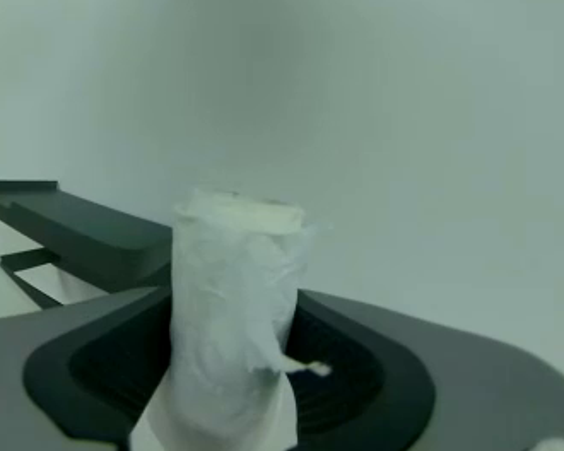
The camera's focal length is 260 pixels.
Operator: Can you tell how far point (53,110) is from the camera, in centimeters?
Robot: 18.2
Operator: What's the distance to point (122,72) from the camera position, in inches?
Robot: 6.9
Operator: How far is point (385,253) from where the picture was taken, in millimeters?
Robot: 201
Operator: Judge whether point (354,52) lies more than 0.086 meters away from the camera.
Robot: Yes.
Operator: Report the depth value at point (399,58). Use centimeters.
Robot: 17.5
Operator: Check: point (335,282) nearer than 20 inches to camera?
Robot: Yes.
